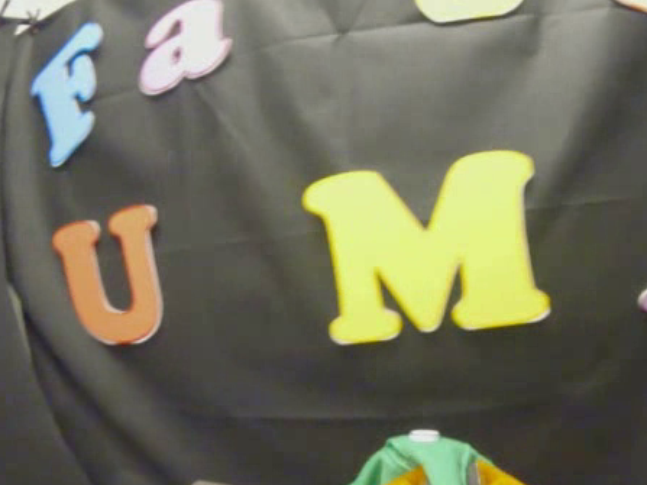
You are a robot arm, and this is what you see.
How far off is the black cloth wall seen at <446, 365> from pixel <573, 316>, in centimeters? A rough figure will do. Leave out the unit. 24
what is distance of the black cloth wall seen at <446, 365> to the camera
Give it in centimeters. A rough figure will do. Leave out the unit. 75
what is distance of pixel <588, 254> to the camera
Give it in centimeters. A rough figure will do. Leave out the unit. 67
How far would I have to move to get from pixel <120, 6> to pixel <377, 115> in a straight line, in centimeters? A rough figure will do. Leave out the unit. 76
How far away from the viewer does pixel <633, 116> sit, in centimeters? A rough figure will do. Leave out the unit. 64
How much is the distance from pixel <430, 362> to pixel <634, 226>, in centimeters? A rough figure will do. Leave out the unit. 43
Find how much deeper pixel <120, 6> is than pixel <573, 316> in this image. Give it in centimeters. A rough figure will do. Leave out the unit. 25
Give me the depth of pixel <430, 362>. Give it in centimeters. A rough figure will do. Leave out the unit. 75
